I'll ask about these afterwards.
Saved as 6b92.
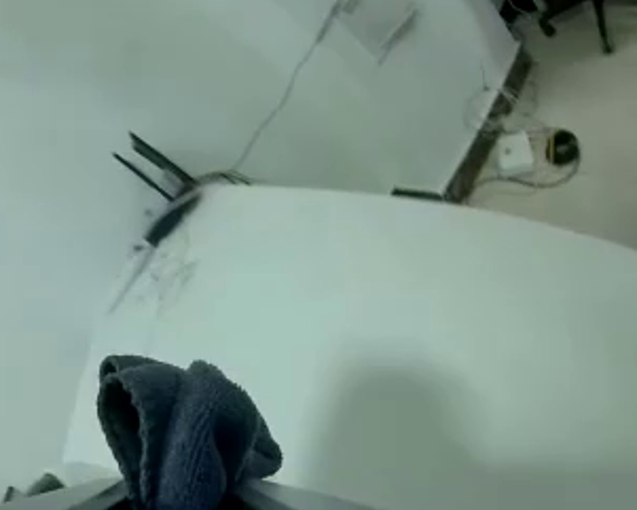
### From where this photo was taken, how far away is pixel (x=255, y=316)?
26.3 centimetres

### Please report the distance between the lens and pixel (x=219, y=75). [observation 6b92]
85.9 centimetres

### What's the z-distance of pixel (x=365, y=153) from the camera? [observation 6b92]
105.9 centimetres

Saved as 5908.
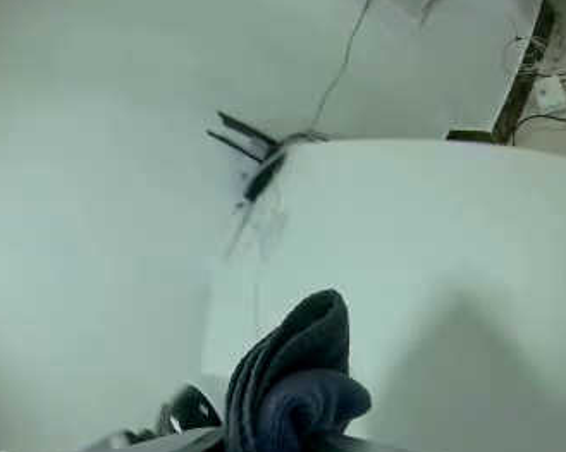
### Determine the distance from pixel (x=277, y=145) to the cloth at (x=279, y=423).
77.9 centimetres

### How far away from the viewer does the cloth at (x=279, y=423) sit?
6.9 centimetres

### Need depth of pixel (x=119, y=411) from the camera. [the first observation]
7.8 centimetres

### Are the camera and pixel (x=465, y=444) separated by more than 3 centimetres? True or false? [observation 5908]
True

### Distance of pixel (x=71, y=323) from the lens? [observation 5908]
99.4 centimetres

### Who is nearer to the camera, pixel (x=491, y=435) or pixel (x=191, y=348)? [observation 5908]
Pixel (x=491, y=435)

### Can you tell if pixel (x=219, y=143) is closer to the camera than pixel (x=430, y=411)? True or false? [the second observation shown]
False

